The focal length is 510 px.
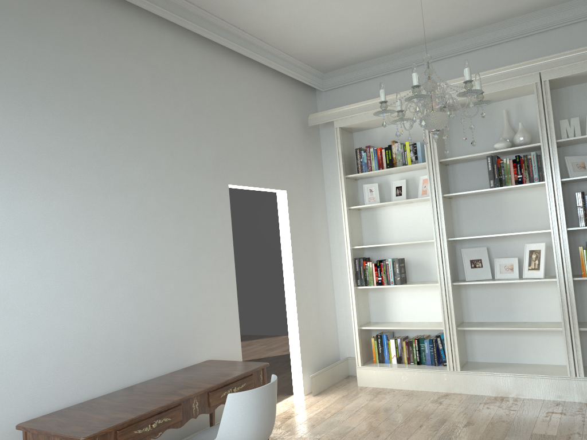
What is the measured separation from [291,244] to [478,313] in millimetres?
1903

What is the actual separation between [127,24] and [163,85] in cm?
47

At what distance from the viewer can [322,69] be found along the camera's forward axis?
553 cm

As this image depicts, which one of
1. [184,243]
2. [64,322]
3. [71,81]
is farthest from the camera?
[184,243]

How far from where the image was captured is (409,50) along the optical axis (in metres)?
5.15

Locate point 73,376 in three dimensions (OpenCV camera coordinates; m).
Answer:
(-1.25, 0.89, 2.89)

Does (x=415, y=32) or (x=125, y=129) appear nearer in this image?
(x=125, y=129)

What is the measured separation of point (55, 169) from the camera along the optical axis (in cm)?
293

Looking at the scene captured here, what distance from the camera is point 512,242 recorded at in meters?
4.69

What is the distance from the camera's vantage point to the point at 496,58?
4779mm

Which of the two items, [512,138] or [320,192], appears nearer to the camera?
[512,138]

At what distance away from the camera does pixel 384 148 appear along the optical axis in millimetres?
5222

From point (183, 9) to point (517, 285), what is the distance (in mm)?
3720

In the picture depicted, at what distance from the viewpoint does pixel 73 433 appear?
2.29 m

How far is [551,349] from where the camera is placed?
178 inches

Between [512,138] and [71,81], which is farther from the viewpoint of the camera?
[512,138]

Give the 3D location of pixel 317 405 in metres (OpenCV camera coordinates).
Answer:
(0.22, 1.67, 4.57)

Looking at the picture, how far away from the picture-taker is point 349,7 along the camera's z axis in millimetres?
4156

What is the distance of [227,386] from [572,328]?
284 centimetres

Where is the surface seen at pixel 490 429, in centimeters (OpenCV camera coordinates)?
(142, 151, 364)

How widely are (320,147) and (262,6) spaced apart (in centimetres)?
201

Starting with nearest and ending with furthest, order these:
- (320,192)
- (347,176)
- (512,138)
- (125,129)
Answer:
(125,129), (512,138), (347,176), (320,192)

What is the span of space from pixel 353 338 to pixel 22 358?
3.22 m
